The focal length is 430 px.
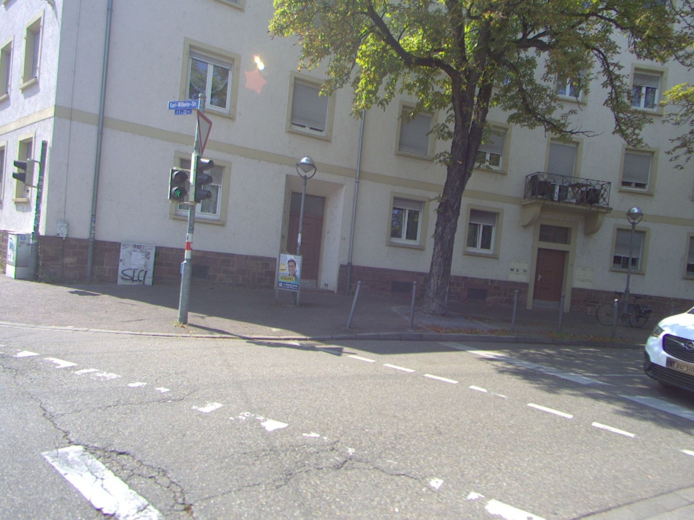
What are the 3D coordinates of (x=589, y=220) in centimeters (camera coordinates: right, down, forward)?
(932, -146, 1600)

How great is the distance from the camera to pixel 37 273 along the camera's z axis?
35.5 feet

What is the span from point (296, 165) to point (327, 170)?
3.03 meters

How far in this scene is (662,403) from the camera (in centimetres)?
552

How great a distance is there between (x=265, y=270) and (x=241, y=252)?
2.84ft

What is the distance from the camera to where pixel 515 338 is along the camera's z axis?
9.78 m

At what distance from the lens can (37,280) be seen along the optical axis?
425 inches

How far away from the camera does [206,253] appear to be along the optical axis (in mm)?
12537

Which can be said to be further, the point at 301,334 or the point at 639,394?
the point at 301,334

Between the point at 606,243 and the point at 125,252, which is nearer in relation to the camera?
the point at 125,252

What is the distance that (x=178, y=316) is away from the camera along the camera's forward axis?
883 centimetres

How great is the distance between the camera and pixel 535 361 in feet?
24.9

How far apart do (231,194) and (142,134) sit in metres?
2.65

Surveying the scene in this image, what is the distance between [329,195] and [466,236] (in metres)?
5.20

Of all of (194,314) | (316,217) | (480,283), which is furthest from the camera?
(480,283)

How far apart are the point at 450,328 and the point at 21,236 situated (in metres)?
10.6

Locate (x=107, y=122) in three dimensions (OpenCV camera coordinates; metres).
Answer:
(-6.05, -3.35, 11.31)

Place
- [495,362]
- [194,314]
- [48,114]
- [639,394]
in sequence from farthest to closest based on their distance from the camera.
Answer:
1. [48,114]
2. [194,314]
3. [495,362]
4. [639,394]

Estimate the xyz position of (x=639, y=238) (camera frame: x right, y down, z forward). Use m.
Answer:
(11.62, -0.83, 16.44)

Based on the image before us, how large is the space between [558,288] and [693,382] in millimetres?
11732

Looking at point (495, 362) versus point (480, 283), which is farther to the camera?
point (480, 283)

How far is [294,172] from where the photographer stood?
13529 mm

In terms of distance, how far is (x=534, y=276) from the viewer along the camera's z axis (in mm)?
15981
